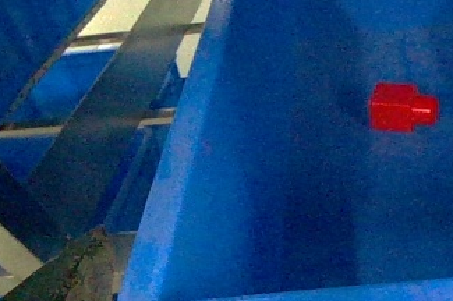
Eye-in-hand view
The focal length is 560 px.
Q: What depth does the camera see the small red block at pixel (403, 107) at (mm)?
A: 495 millimetres, roughly.
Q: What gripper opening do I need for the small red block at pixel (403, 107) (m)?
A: Something like 0.061 metres.
